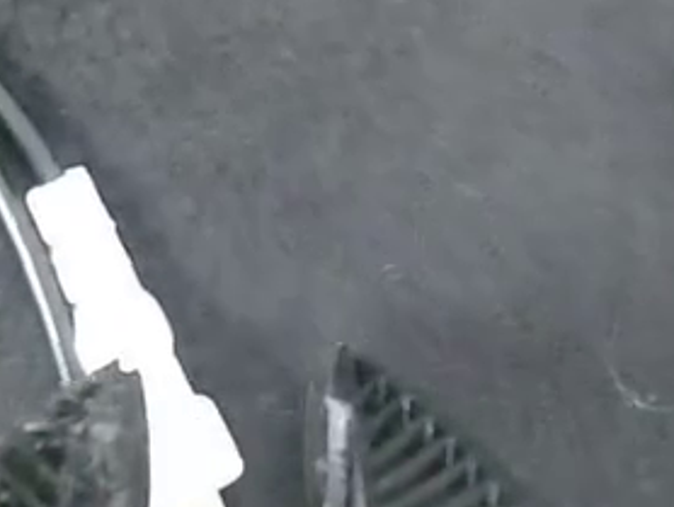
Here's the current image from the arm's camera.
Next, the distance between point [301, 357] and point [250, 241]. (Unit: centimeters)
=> 1.7 cm
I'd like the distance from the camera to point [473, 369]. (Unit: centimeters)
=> 14.8 cm
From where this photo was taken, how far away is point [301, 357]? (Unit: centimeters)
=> 14.2 cm
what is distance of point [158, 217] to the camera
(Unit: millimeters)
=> 132 mm
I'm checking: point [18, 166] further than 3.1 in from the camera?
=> Yep
